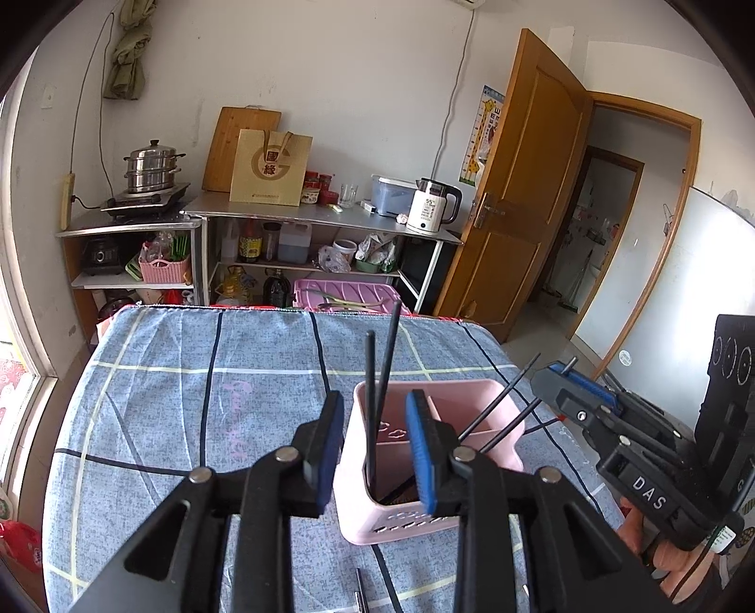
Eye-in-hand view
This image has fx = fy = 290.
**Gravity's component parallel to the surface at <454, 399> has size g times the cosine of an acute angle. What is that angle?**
15 degrees

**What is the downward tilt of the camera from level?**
29 degrees

